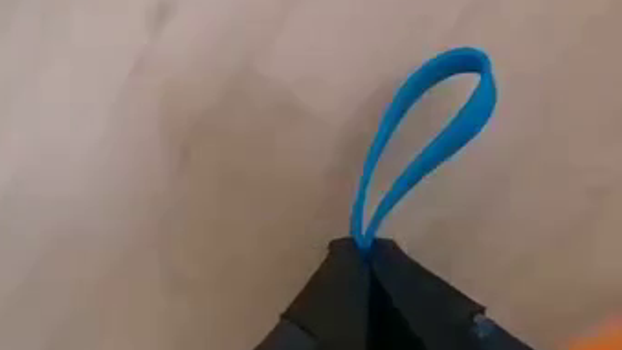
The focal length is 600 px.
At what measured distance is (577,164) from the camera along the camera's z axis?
12.5 cm

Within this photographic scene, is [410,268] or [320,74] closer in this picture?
[410,268]

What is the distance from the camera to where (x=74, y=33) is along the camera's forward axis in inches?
4.22

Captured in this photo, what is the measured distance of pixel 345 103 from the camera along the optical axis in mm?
116

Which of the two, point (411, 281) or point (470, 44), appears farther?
point (470, 44)

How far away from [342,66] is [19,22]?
0.195 ft

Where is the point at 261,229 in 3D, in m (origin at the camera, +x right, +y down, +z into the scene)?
(-0.010, 0.011, 0.115)

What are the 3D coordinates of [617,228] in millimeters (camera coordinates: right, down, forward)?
(66, 12, 128)

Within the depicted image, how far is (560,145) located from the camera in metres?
0.12

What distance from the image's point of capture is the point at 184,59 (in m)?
0.11

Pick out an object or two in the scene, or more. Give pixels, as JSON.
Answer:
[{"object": "blue band", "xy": [424, 142]}]

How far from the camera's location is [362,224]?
11.6cm

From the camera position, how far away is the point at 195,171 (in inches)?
4.42

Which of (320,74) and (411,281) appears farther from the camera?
(320,74)

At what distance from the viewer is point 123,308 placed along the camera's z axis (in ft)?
0.37

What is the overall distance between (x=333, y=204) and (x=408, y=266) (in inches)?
1.09
